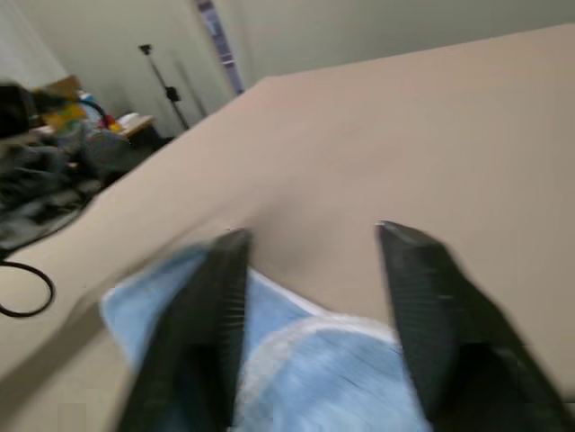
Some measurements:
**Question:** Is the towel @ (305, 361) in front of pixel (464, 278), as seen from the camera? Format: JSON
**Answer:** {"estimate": false}

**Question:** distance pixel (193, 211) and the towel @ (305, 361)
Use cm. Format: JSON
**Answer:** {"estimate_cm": 29.6}

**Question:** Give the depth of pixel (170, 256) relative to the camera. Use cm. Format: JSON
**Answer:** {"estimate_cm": 39.0}

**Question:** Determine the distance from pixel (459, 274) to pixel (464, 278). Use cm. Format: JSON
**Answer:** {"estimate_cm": 0.1}

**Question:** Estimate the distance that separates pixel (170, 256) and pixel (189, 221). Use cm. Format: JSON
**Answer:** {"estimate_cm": 6.8}

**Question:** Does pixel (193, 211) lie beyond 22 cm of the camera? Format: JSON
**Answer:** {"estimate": true}

